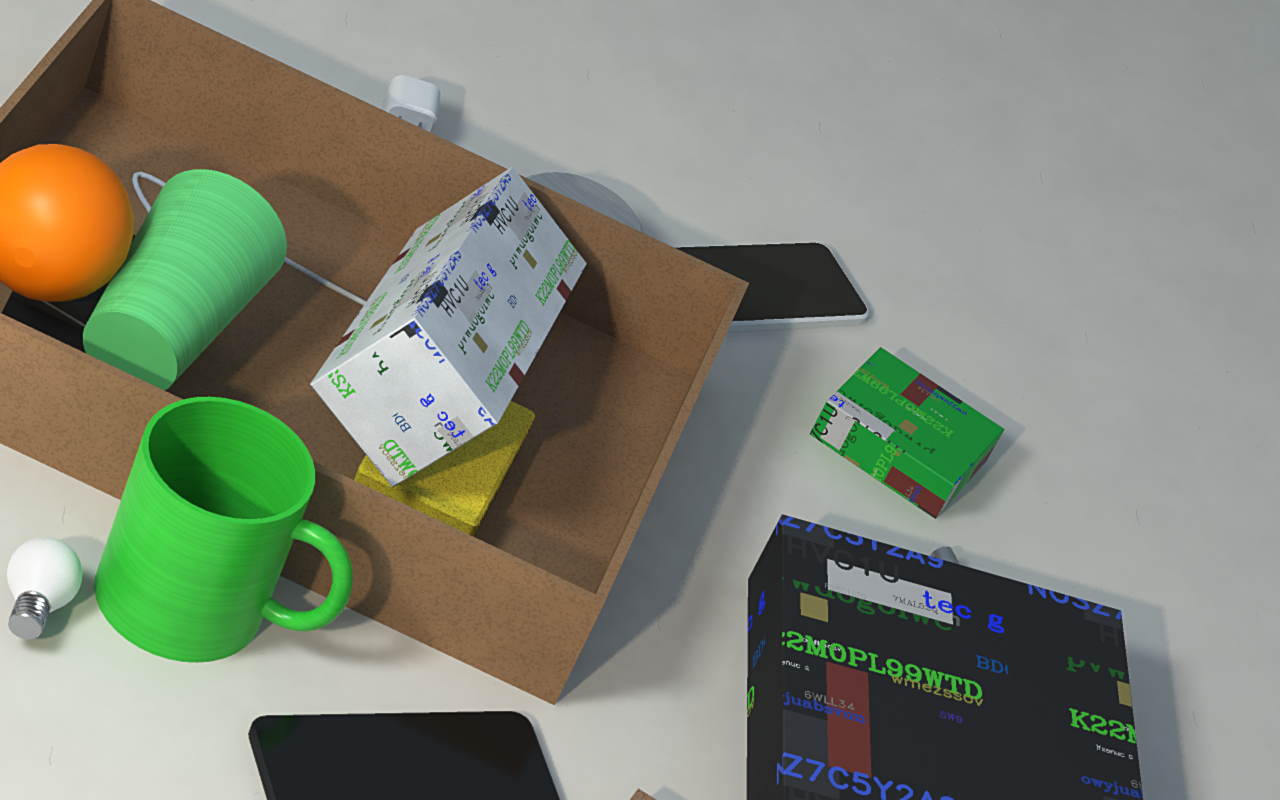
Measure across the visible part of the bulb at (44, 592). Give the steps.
True size ≈ 4.4 cm
Endpoints: (44, 537), (44, 624)
Size in pixels = 624 - 537 = 87 px
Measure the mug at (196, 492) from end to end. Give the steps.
True size ≈ 12.7 cm
Endpoints: (169, 404), (244, 647)
Size in pixels = sqrt((244 - 169)^2 + (647 - 404)^2) = 254 px
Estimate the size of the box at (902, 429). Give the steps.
True size ≈ 9.1 cm
Endpoints: (840, 387), (972, 476)
Size in pixels = sqrt((972 - 840)^2 + (476 - 387)^2) = 159 px
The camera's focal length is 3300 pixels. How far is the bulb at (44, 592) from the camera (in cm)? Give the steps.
Distance from the camera = focal length * true size / size in pixels = 3300 * 4.4 / 87 = 166.9 cm
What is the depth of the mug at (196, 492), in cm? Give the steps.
Distance from the camera = focal length * true size / size in pixels = 3300 * 12.7 / 254 = 165.0 cm
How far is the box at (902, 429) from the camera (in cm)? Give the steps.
Distance from the camera = focal length * true size / size in pixels = 3300 * 9.1 / 159 = 188.9 cm
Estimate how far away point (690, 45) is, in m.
2.157
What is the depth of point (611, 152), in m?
2.040
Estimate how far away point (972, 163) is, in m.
2.170
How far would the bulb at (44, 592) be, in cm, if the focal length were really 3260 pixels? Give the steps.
Distance from the camera = focal length * true size / size in pixels = 3260 * 4.4 / 87 = 164.9 cm
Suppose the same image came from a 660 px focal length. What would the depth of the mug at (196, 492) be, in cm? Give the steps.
Distance from the camera = focal length * true size / size in pixels = 660 * 12.7 / 254 = 33.0 cm
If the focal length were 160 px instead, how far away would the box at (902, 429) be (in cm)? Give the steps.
Distance from the camera = focal length * true size / size in pixels = 160 * 9.1 / 159 = 9.2 cm
